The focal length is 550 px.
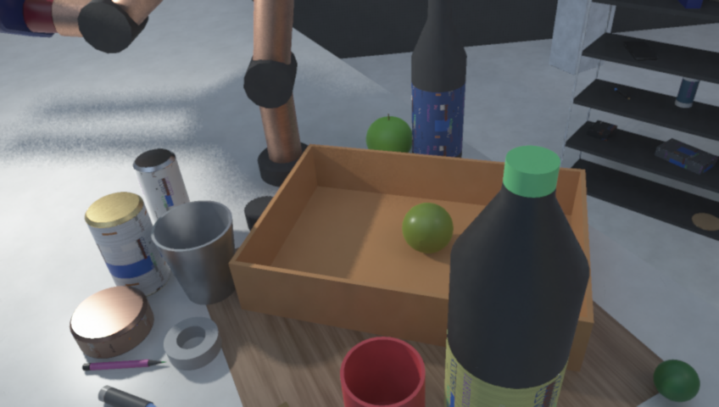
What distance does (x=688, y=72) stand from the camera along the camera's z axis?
1.66m

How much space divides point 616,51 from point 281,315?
1.64 metres

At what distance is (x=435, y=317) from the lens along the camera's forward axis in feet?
1.86

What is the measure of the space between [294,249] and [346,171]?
15.1 centimetres

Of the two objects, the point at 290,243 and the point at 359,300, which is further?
the point at 290,243

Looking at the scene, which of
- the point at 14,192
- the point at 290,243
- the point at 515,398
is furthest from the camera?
the point at 14,192

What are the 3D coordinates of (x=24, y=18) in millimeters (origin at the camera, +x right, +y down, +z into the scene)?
(-440, -243, 719)

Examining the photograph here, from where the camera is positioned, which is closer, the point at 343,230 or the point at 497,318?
the point at 497,318

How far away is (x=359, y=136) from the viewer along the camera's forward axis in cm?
96.1

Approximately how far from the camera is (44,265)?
0.74m

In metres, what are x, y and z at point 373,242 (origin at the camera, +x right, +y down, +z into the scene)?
(0.019, 0.051, 0.731)

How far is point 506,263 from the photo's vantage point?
0.32 meters

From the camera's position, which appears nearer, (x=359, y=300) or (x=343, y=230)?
(x=359, y=300)

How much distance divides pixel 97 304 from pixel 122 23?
360 mm

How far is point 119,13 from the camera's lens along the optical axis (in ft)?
2.31

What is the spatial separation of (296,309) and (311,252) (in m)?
0.11

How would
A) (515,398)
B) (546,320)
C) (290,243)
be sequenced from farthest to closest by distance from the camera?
(290,243), (515,398), (546,320)

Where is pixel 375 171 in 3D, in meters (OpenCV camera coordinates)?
(0.023, -0.046, 0.796)

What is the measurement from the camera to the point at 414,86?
0.76 metres

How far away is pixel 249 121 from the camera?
103.4 centimetres

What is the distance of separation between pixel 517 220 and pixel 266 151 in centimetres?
61.5

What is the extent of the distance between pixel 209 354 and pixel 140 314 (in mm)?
96

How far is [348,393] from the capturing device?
442 mm
